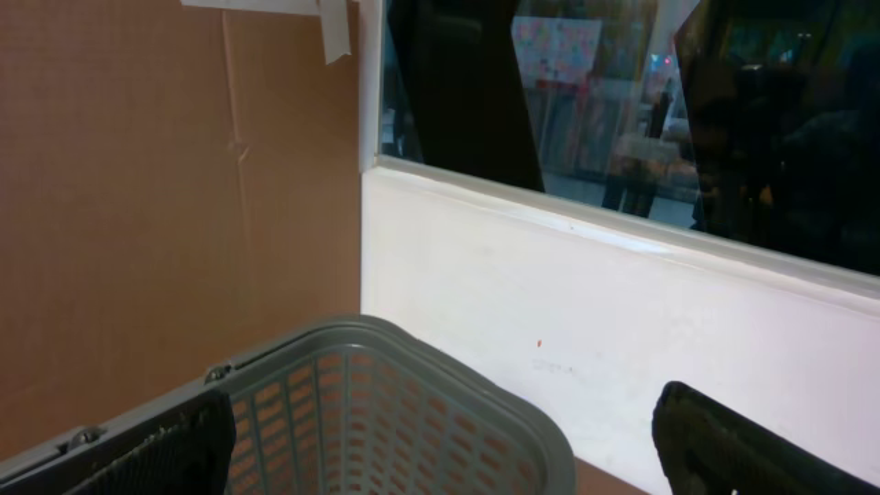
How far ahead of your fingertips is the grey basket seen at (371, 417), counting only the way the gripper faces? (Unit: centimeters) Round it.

Around 30 cm to go.

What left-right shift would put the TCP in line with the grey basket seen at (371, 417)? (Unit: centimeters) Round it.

Looks like 8 cm left.

